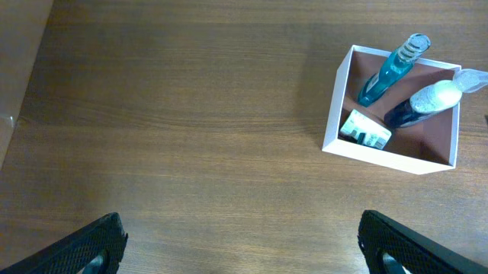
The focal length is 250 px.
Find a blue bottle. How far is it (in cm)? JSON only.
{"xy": [397, 65], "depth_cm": 39.8}
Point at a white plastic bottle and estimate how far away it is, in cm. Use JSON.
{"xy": [438, 97], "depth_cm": 39.2}
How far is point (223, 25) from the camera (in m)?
0.60
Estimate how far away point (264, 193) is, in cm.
48.8
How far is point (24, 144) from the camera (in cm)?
54.5
